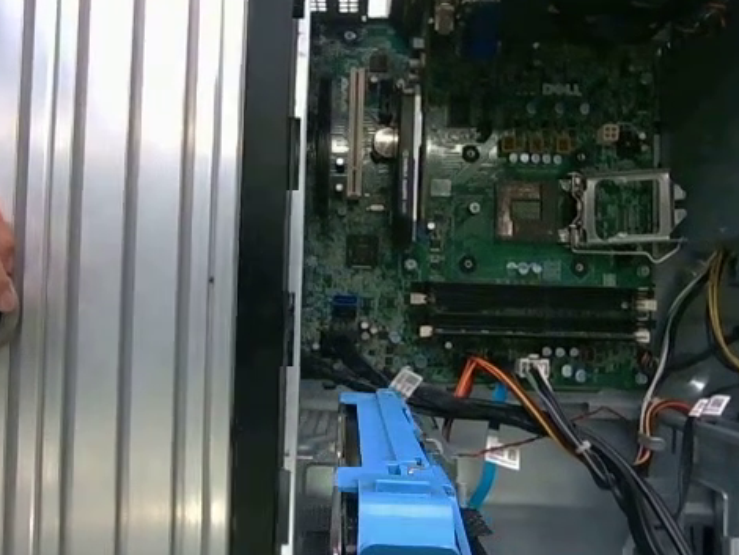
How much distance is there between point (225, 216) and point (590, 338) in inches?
10.32

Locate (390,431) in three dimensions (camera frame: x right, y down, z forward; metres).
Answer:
(0.006, 0.041, 0.164)

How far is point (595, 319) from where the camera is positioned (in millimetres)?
414

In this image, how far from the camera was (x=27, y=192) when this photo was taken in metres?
0.438

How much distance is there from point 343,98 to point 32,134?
226 millimetres

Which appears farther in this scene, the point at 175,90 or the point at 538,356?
the point at 175,90

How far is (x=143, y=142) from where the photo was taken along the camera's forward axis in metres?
0.442

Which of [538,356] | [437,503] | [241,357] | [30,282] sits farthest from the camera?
[30,282]

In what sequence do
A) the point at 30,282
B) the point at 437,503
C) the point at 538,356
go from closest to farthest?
the point at 437,503 → the point at 538,356 → the point at 30,282

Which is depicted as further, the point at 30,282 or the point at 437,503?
the point at 30,282

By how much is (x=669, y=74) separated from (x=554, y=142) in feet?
0.294

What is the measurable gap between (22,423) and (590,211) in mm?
417

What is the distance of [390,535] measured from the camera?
0.107 meters

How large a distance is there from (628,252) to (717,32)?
137 mm

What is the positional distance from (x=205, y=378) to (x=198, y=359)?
0.046 feet

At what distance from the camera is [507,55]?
0.431 m

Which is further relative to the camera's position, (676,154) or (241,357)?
(676,154)

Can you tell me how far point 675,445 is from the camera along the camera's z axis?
37.6 centimetres

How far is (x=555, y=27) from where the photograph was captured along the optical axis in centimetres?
37.0

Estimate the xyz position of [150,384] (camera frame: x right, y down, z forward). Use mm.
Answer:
(-154, 75, 430)

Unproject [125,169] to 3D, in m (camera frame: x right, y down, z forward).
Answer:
(-0.174, -0.077, 0.440)

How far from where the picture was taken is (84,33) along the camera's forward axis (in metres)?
0.447

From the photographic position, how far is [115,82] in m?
0.445
